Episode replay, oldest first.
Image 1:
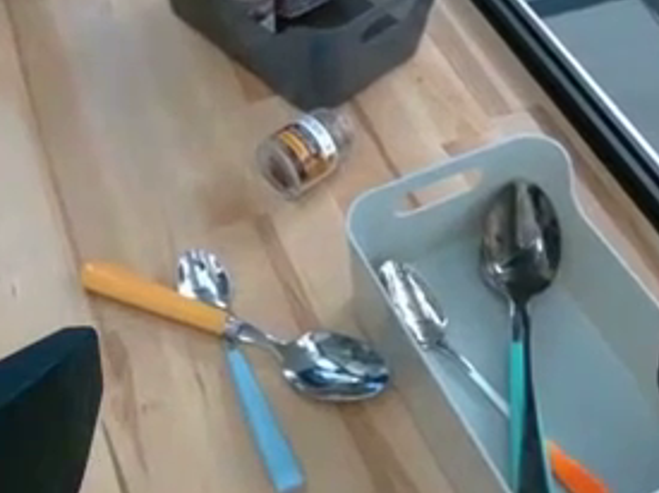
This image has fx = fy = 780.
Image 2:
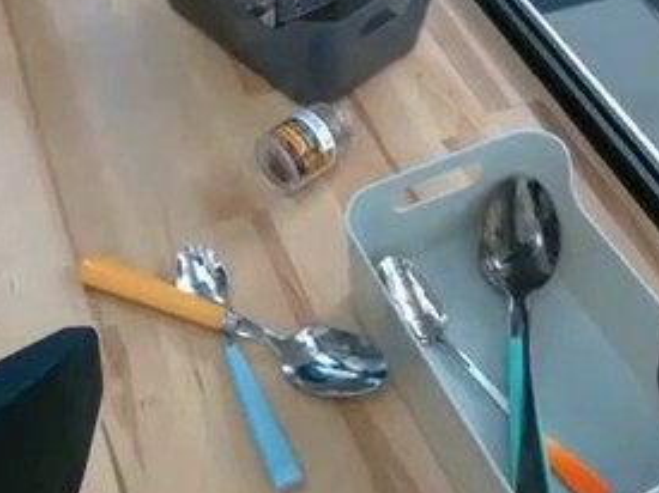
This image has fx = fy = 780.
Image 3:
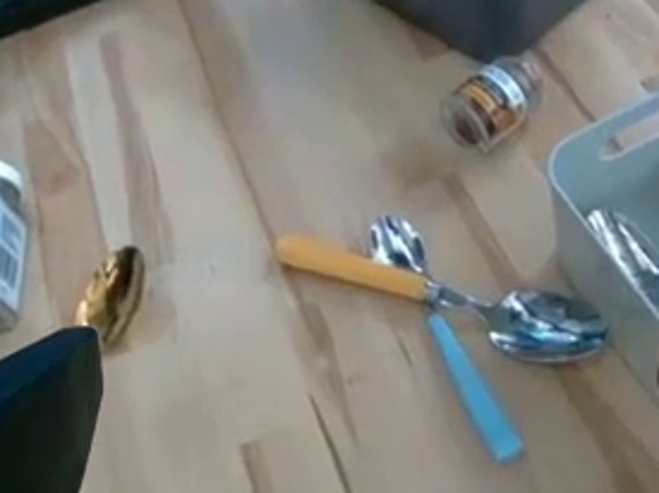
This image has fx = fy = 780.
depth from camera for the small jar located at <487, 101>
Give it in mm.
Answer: Roughly 455 mm.
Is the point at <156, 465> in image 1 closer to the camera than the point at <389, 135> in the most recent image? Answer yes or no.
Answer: Yes.
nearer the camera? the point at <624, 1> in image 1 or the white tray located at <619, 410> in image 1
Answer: The white tray located at <619, 410> in image 1.
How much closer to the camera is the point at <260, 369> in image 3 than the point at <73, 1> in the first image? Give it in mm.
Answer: 183 mm.
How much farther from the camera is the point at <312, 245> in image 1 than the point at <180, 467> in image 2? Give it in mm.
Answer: 86 mm.
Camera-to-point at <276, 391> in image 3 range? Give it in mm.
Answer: Roughly 421 mm.
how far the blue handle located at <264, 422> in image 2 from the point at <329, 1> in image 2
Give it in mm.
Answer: Roughly 330 mm.
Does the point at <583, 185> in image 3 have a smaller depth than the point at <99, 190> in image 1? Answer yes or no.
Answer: Yes.
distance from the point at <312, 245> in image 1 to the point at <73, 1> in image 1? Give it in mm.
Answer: Roughly 301 mm.
